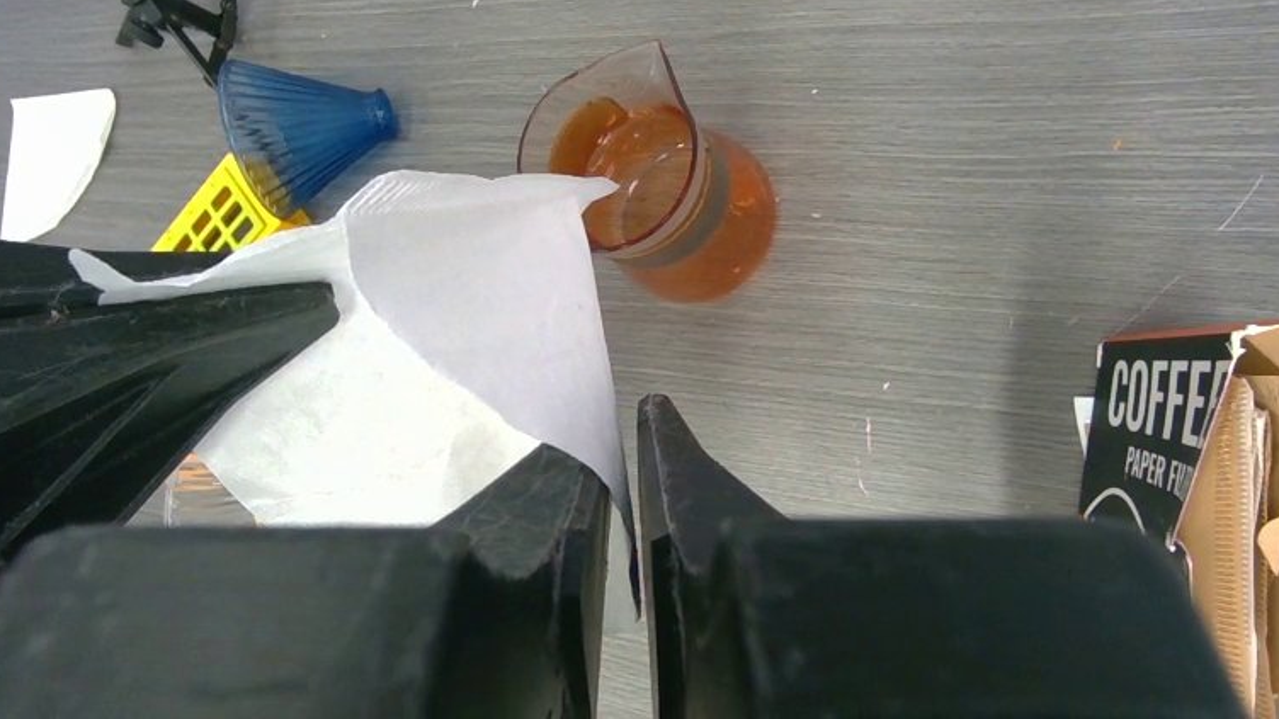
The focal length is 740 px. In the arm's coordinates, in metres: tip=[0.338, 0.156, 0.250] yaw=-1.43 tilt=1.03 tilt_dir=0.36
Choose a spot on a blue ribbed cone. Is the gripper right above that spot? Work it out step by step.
Blue ribbed cone: at (303, 116)
Where the gripper would land: (788, 409)
Gap right in the image ~ -0.262 m
Gap up in the image ~ 0.167 m
Image right, in the arm's axes = (cos(yaw), sin(yaw)) = (cos(-1.43), sin(-1.43)) = (0.140, -0.990)
Image up, in the arm's axes = (-sin(yaw), cos(yaw)) = (0.990, 0.140)
Move = gap right * image right + gap up * image up = -0.262 * (0.140, -0.990) + 0.167 * (0.990, 0.140) = (0.129, 0.283) m
Target = tip + move = (0.338, 0.156) + (0.129, 0.283) = (0.467, 0.439) m
Length of the move = sqrt(0.129**2 + 0.283**2) = 0.311 m
Lined up (within 0.02 m)? 0.311 >= 0.02, so no
